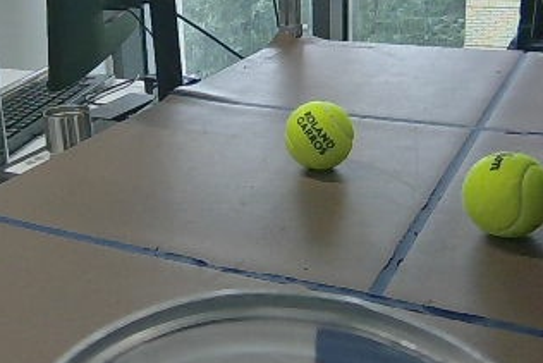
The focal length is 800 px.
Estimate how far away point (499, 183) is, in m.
0.61
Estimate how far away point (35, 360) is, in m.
0.50
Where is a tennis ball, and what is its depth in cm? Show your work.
Location: (507, 188)
Opposite edges: (508, 152), (508, 236)
Span in pixels = 236 - 152 = 84 px
Physical span ≈ 6.5 cm
Depth = focal length · physical span / span in pixels = 800 · 6.5 / 84 = 61.9 cm
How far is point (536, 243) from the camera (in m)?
0.62
